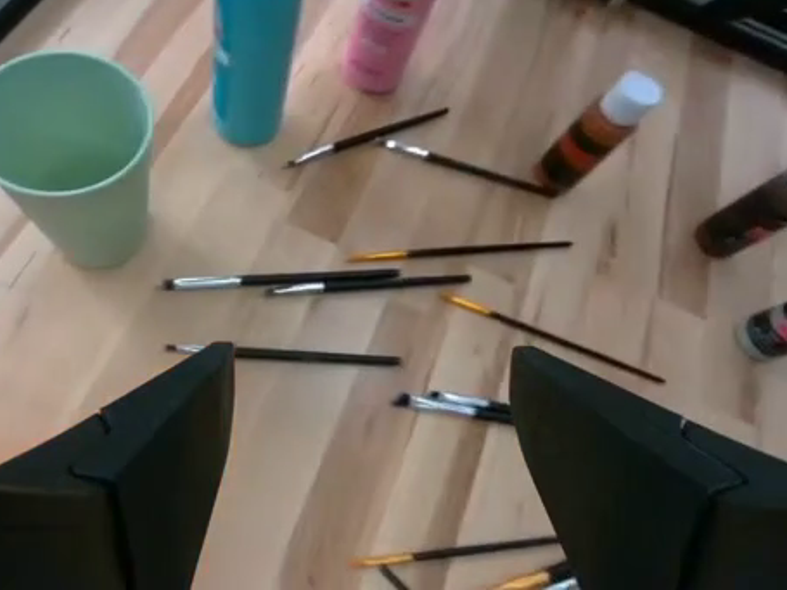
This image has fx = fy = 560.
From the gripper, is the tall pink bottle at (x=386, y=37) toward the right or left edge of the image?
right
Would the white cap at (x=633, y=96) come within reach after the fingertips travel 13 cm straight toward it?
No.
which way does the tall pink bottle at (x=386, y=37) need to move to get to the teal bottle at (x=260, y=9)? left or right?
left
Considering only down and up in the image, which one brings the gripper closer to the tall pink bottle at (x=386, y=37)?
up
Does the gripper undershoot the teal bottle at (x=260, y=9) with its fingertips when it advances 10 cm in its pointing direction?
Yes.
